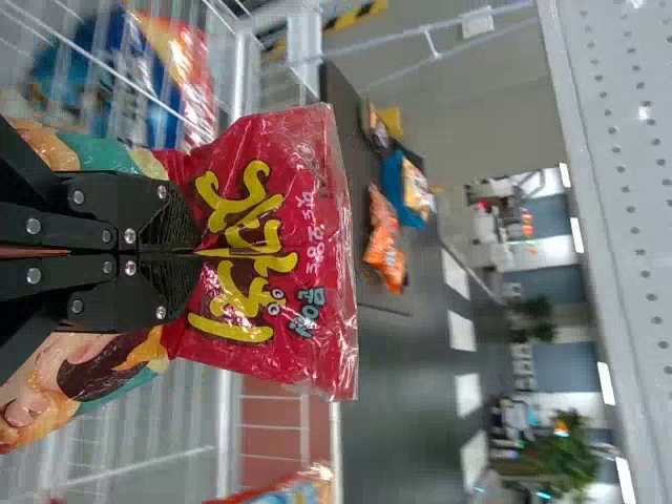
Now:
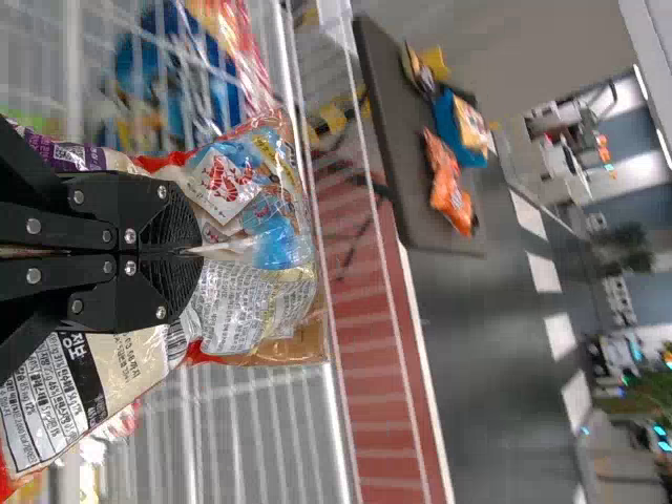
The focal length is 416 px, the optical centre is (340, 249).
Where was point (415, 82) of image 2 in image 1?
[370, 138]
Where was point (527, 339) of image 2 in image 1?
[436, 395]
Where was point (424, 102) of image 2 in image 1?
[375, 158]
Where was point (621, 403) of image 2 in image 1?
[513, 466]
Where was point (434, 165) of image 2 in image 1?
[374, 220]
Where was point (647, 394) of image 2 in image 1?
[537, 459]
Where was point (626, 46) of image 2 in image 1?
[558, 144]
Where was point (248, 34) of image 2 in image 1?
[203, 64]
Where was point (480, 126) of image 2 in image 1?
[423, 189]
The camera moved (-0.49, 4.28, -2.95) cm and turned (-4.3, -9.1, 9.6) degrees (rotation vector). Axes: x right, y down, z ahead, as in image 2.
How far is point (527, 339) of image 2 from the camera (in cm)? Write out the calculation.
In image 1: (436, 395)
Lens distortion: small
Without the rotation = (436, 395) rotated by (4.3, 9.1, -9.6) degrees = (527, 344)
Disparity in y = 344 − 339 = 5 px, too small to triangulate
Depth by eye ≈ 454.2 cm
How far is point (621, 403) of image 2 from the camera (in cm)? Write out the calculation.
In image 1: (513, 466)
Lens distortion: small
Without the rotation = (513, 466) rotated by (4.3, 9.1, -9.6) degrees = (623, 406)
Disparity in y = 406 − 403 = 3 px, too small to triangulate
Depth by eye ≈ 637.6 cm
